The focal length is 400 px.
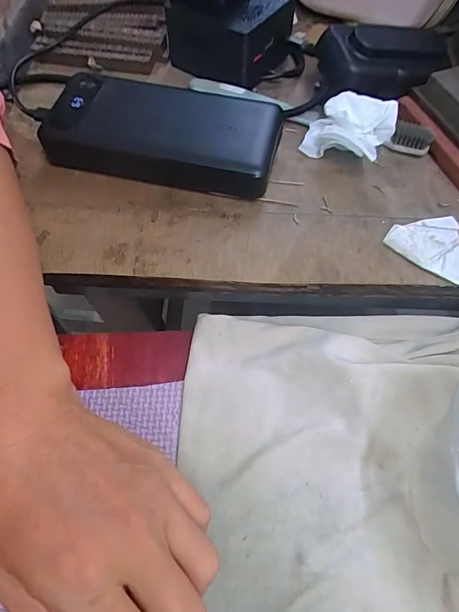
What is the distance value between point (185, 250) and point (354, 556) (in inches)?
7.56

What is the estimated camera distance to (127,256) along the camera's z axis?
9.91 inches

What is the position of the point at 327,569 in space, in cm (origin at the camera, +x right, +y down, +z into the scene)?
(4.8, 12.9, 19.2)

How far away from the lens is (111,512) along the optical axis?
145 mm

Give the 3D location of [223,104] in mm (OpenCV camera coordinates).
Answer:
(-4, -139, 284)

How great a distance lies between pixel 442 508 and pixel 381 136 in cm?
24.1

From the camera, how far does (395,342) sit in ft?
0.853

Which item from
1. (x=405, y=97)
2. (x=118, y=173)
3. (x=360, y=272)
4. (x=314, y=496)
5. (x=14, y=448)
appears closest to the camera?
(x=14, y=448)

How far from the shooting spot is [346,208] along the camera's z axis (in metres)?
0.271

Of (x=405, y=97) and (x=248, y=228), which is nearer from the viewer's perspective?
(x=248, y=228)

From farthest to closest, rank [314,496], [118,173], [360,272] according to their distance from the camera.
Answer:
[118,173] → [360,272] → [314,496]

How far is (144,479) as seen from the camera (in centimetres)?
16.2

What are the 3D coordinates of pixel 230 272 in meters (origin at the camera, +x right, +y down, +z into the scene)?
(0.000, -0.020, 0.244)

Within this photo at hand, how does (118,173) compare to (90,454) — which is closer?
(90,454)

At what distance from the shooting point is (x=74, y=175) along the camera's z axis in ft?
0.934

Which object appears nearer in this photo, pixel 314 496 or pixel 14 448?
pixel 14 448

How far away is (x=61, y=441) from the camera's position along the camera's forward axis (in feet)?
0.532

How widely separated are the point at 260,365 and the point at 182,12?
0.270 metres

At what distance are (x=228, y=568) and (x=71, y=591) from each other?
8.9 cm

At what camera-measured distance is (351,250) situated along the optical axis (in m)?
0.255

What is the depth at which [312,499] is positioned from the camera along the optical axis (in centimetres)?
20.6

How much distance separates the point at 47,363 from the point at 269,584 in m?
0.149
